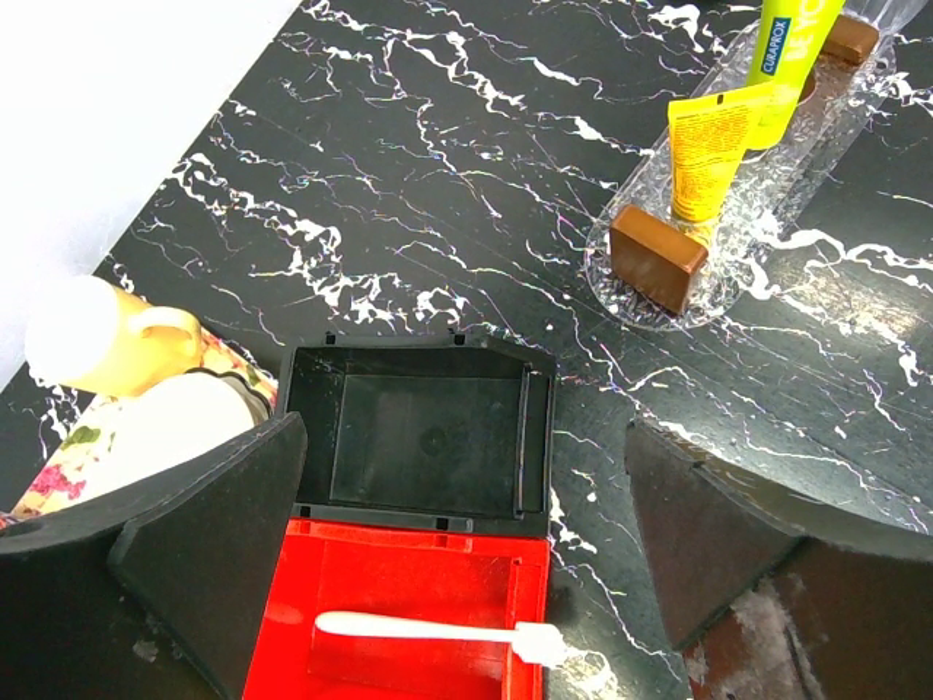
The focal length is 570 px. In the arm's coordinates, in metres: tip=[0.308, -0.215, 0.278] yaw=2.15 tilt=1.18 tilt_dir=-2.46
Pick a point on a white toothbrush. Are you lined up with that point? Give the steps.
White toothbrush: pixel (535, 642)
Going straight down, the gripper lands at: (559, 493)
Offset right in the image ≈ -0.011 m
Offset up in the image ≈ -0.087 m
Image right, in the arm's axes = (cos(yaw), sin(yaw)) = (cos(2.15), sin(2.15)) = (-0.547, 0.837)
Image up, in the arm's axes = (-sin(yaw), cos(yaw)) = (-0.837, -0.547)
Move = offset right × image right + offset up × image up = -0.011 × (-0.547, 0.837) + (-0.087) × (-0.837, -0.547) = (0.079, 0.038) m
Target = tip + move = (0.308, -0.215) + (0.079, 0.038) = (0.387, -0.177) m
Length of the move = √(0.079² + 0.038²) = 0.088 m
Lined up (within 0.02 m)? 0.088 ≥ 0.02, so no
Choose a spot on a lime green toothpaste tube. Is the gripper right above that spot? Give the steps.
Lime green toothpaste tube: pixel (795, 28)
Going straight down, the gripper lands at: (559, 493)
Offset right in the image ≈ 0.135 m
Offset up in the image ≈ 0.203 m
Image right, in the arm's axes = (cos(yaw), sin(yaw)) = (cos(2.15), sin(2.15)) = (-0.547, 0.837)
Image up, in the arm's axes = (-sin(yaw), cos(yaw)) = (-0.837, -0.547)
Move = offset right × image right + offset up × image up = 0.135 × (-0.547, 0.837) + 0.203 × (-0.837, -0.547) = (-0.244, 0.002) m
Target = tip + move = (0.308, -0.215) + (-0.244, 0.002) = (0.064, -0.213) m
Length of the move = √((-0.244)² + 0.002²) = 0.244 m
Lined up (within 0.02 m)? 0.244 ≥ 0.02, so no
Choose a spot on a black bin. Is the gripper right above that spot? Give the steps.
Black bin: pixel (429, 429)
Going straight down, the gripper lands at: (559, 493)
Offset right in the image ≈ -0.094 m
Offset up in the image ≈ 0.047 m
Image right, in the arm's axes = (cos(yaw), sin(yaw)) = (cos(2.15), sin(2.15)) = (-0.547, 0.837)
Image up, in the arm's axes = (-sin(yaw), cos(yaw)) = (-0.837, -0.547)
Move = offset right × image right + offset up × image up = -0.094 × (-0.547, 0.837) + 0.047 × (-0.837, -0.547) = (0.012, -0.104) m
Target = tip + move = (0.308, -0.215) + (0.012, -0.104) = (0.320, -0.319) m
Length of the move = √(0.012² + (-0.104)²) = 0.105 m
Lined up (within 0.02 m)? 0.105 ≥ 0.02, so no
